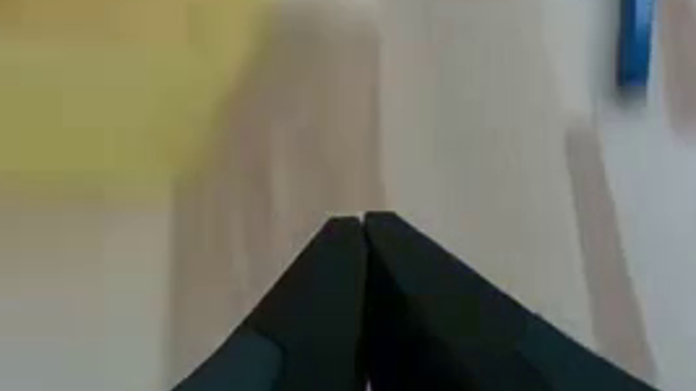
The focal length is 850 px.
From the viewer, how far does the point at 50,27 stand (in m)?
0.187

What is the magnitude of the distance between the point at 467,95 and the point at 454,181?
0.023m

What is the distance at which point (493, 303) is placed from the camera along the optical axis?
0.266 feet

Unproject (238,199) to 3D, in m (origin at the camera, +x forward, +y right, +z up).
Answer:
(0.181, -0.024, -0.001)

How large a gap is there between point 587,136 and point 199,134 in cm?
9.2

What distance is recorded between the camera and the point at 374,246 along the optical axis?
0.096 m

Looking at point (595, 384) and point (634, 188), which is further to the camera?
point (634, 188)

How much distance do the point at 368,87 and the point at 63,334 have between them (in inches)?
3.42

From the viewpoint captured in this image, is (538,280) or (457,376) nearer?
(457,376)

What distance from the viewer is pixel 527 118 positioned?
0.204 metres

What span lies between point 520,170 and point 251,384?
5.64 inches

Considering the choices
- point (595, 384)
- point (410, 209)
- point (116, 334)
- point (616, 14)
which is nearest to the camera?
point (595, 384)

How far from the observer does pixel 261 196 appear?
7.20 inches

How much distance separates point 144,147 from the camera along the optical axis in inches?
6.98

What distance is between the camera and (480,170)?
0.196m

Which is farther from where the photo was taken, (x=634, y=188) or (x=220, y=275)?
(x=634, y=188)

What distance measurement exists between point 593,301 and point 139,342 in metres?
0.096

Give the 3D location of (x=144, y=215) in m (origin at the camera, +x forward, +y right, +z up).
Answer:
(0.176, -0.043, -0.004)

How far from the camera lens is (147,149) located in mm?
178

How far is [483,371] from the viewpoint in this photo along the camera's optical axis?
6.8 cm

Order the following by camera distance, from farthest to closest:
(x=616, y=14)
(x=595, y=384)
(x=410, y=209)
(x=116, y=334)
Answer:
1. (x=616, y=14)
2. (x=410, y=209)
3. (x=116, y=334)
4. (x=595, y=384)

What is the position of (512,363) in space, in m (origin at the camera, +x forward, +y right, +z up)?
(0.069, 0.013, -0.013)
